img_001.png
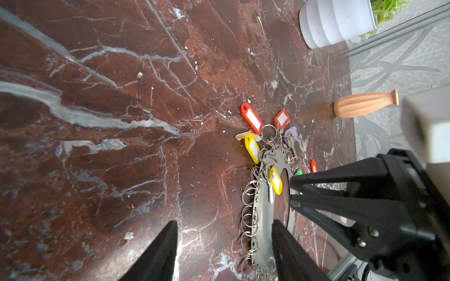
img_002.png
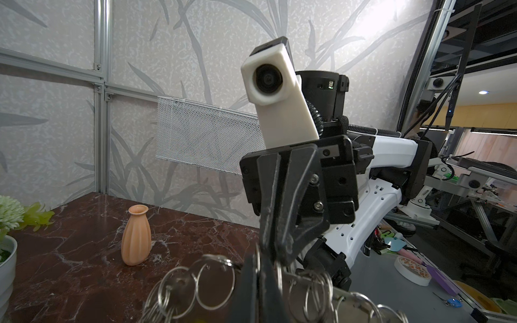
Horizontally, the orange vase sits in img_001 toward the right.
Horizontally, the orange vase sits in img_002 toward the left.
